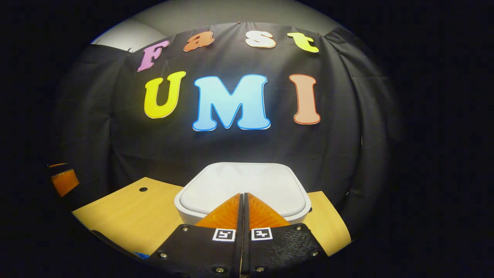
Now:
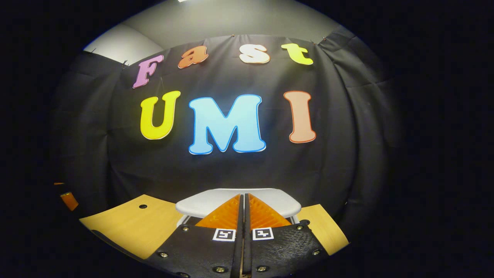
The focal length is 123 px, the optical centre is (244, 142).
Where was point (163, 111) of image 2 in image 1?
[167, 90]
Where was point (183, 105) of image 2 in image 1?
[188, 84]
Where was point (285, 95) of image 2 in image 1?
[291, 77]
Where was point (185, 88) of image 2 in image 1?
[190, 69]
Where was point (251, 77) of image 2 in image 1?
[257, 59]
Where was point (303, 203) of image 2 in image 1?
[306, 187]
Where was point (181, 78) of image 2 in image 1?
[186, 60]
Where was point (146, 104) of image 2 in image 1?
[151, 85]
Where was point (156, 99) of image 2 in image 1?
[160, 79]
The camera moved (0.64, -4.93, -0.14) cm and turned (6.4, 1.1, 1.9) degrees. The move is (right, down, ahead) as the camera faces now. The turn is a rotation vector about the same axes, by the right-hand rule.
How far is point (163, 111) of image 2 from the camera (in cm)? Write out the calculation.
Match in image 1: (167, 90)
Lens distortion: too large to triangulate
Estimated depth ≈ 53.4 cm
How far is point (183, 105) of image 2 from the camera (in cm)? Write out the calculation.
Match in image 1: (188, 84)
Lens distortion: too large to triangulate
Estimated depth ≈ 53.1 cm
